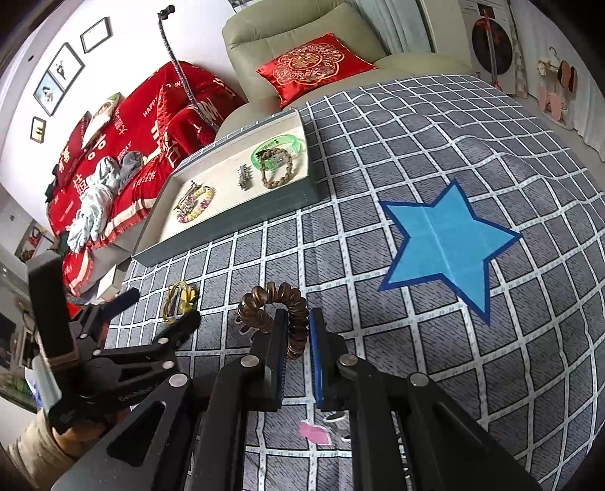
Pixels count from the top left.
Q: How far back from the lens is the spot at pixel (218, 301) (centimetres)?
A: 21.9 cm.
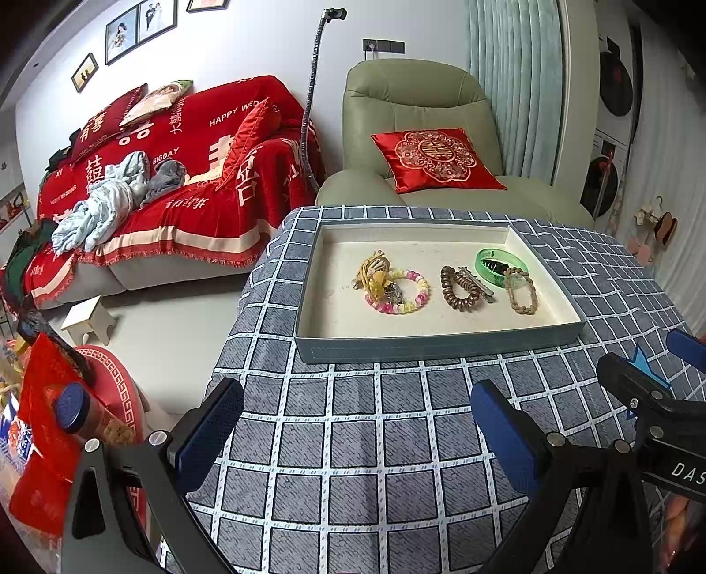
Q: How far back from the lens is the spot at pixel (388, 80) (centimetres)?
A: 93.6 cm.
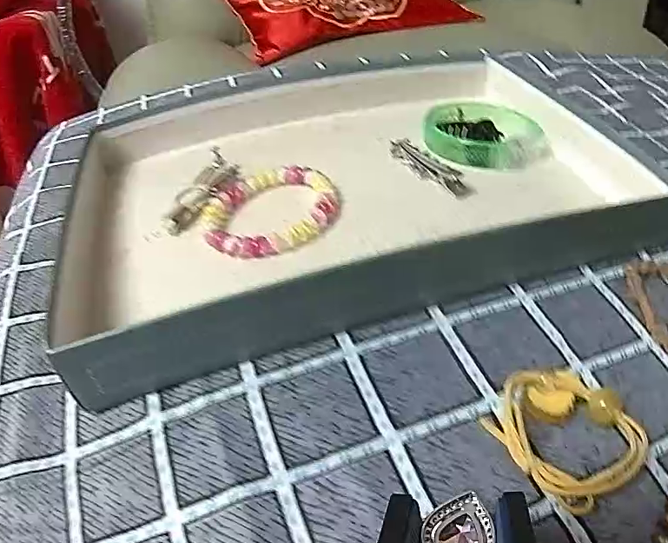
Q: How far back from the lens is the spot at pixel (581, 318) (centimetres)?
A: 20.6 cm.
